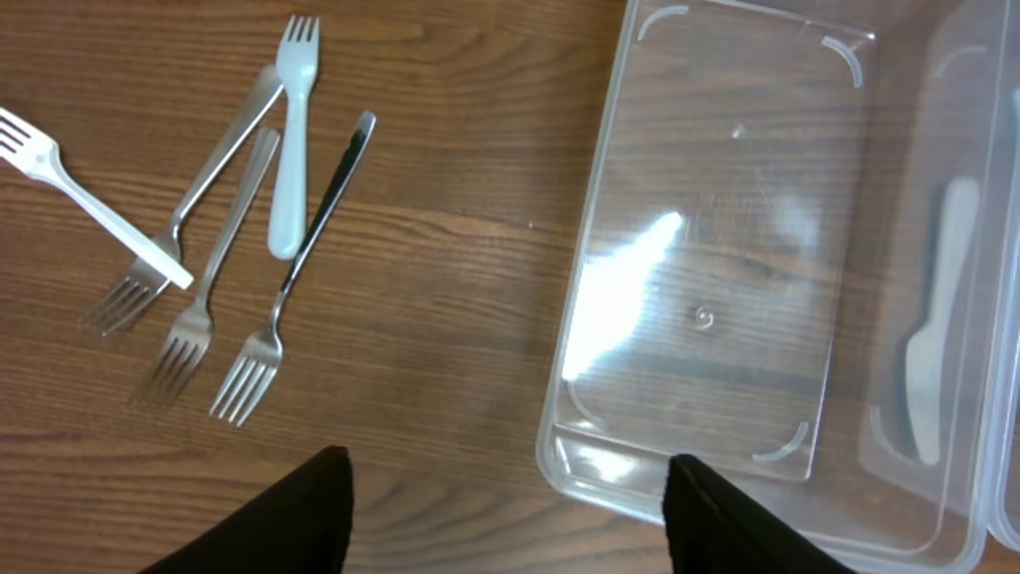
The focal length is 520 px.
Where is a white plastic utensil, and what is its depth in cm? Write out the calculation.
Location: (926, 345)
Opposite edges: (916, 446), (958, 177)
Size in pixels = sqrt((958 - 916)^2 + (446 - 177)^2) = 272 px
Actual size ≈ 17.0 cm
Depth = focal length * actual size / size in pixels = 520 * 17.0 / 272 = 32.5 cm
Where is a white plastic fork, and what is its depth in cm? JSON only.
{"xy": [29, 149], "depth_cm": 31.5}
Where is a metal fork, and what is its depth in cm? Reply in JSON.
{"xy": [257, 365], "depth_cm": 30.7}
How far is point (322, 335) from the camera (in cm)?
30.9
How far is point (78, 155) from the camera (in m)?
0.320
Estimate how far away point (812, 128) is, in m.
0.328
